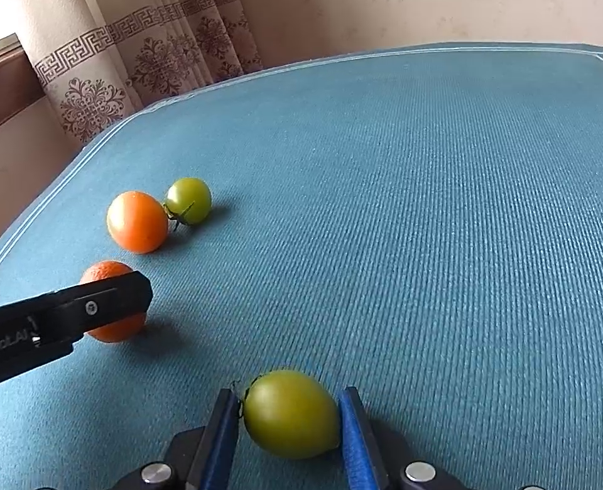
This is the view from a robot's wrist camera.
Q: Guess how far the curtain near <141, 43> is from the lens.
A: ~68.9 cm.
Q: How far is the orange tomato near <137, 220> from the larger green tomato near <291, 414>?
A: ~15.9 cm.
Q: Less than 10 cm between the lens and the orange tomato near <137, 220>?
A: No.
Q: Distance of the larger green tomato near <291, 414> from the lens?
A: ~10.1 cm.
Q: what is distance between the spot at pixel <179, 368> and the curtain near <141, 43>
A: ~77.5 cm.
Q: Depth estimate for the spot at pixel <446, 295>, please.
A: ~15.0 cm.
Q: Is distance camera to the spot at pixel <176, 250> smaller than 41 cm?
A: Yes.
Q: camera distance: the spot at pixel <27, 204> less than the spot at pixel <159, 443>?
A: No.
